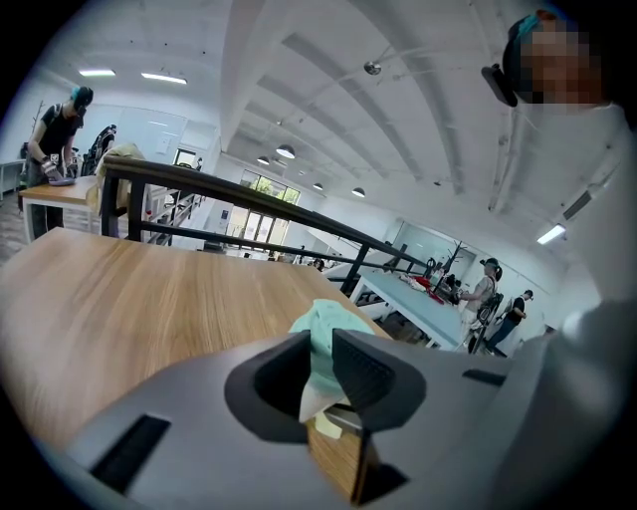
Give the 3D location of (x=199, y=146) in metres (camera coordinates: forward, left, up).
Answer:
(3.225, 3.599, 3.304)

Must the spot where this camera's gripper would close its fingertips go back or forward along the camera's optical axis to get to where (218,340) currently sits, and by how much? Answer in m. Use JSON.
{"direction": "forward", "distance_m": 0.117}

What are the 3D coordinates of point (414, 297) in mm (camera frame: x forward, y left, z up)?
(1056, -767, -333)

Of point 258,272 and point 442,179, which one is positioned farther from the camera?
point 442,179

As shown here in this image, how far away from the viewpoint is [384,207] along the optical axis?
5.360 metres

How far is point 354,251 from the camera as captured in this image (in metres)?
5.877

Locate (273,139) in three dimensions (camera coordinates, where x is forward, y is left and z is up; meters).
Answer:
(4.723, 1.708, 4.389)

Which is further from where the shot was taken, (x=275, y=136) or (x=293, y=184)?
(x=293, y=184)

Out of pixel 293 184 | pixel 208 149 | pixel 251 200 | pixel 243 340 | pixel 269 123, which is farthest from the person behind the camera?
pixel 293 184

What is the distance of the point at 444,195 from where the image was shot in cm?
371.9

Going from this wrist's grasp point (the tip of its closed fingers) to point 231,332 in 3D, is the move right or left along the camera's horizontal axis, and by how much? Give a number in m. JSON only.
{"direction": "left", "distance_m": 0.182}

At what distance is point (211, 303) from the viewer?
296 mm

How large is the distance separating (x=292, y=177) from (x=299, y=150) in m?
1.289

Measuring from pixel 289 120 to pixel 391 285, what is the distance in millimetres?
5107

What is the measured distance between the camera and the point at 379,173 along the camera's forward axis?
16.310 feet

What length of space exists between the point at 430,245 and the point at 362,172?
3928 mm

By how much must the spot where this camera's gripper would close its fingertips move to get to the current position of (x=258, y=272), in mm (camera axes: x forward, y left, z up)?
(403, 223, -6)

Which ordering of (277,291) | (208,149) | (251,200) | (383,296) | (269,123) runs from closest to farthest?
(277,291), (251,200), (383,296), (208,149), (269,123)

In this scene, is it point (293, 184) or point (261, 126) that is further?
point (293, 184)

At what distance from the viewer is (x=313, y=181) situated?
22.057 ft

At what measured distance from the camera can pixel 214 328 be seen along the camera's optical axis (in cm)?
24.5

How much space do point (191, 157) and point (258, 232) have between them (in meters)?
4.087

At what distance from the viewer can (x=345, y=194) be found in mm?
6614

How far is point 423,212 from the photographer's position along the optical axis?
4297mm

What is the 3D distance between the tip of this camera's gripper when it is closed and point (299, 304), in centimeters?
35.5

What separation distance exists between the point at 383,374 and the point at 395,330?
247.1 centimetres

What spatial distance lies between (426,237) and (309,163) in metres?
5.646
